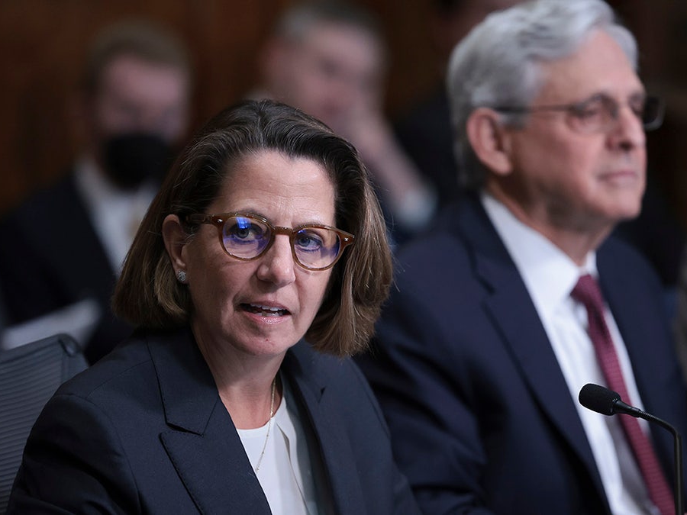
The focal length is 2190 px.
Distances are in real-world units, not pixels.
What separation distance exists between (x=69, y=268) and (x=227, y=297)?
3834 mm

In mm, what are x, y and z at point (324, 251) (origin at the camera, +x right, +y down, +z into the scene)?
(-24, -8, 2796)

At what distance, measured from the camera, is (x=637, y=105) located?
414cm

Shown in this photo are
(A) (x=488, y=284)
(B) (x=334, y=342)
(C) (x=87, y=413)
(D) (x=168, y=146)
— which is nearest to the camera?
(C) (x=87, y=413)

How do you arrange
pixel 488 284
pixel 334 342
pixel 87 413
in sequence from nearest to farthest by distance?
pixel 87 413 → pixel 334 342 → pixel 488 284

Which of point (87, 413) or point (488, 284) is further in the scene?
point (488, 284)

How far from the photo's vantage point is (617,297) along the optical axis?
4307 mm

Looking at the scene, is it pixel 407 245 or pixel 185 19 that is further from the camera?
pixel 185 19

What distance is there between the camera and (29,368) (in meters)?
3.12

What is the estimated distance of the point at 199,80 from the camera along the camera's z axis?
27.8 ft

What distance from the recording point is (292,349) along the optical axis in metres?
3.14

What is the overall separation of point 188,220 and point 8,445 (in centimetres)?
48

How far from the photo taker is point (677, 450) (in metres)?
3.19

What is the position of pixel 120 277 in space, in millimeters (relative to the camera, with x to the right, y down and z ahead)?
(-289, 26, 2858)

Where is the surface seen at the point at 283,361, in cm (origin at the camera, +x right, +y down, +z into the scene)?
(-9, 15, 313)

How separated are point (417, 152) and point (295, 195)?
5475mm

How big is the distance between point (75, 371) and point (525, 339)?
0.93 m

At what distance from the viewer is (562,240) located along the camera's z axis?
4141 mm

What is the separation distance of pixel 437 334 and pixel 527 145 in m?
0.59

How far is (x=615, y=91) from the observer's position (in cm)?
406

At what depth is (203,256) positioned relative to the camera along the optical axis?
9.03ft

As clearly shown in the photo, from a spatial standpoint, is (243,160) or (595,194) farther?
(595,194)

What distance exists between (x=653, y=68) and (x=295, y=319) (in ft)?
21.7
